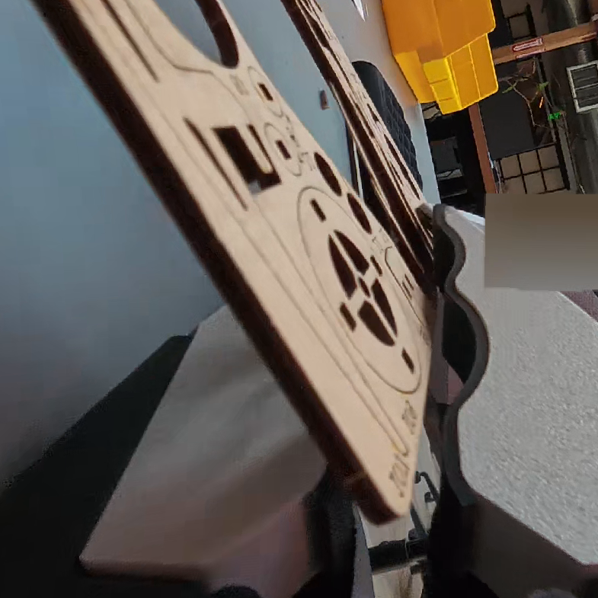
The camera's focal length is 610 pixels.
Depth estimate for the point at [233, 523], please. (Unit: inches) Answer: About 2.8 in
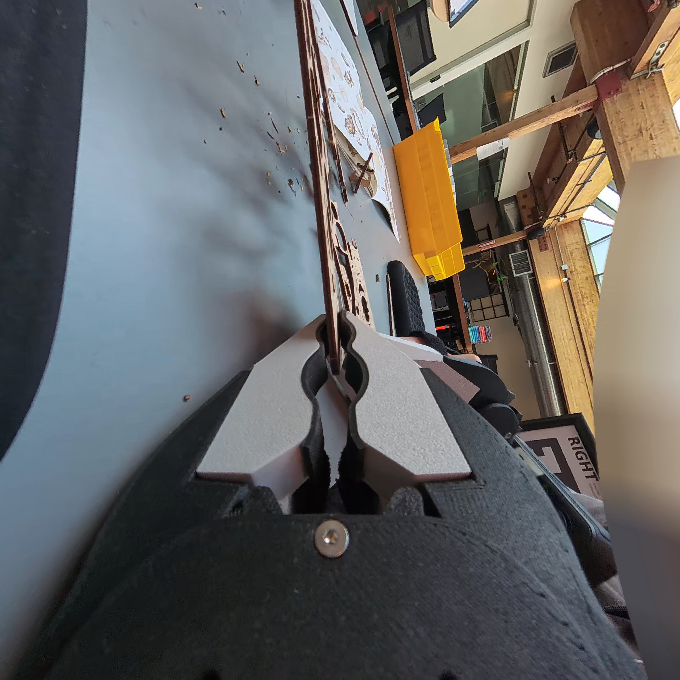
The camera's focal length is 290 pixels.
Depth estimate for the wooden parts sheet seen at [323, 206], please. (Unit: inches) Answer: About 4.6 in
